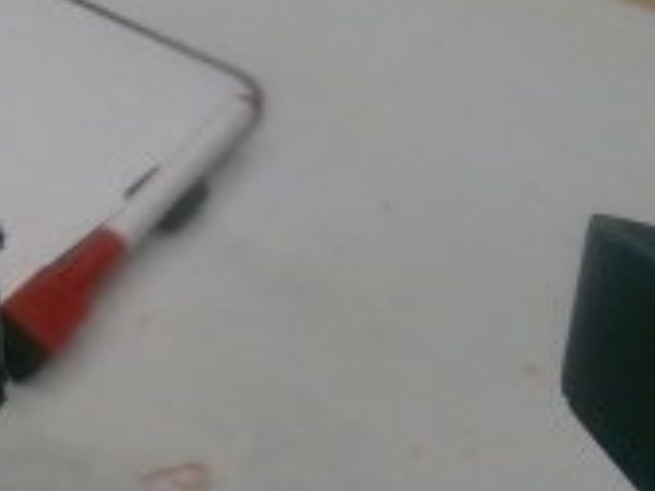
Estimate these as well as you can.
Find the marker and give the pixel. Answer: x=146, y=231
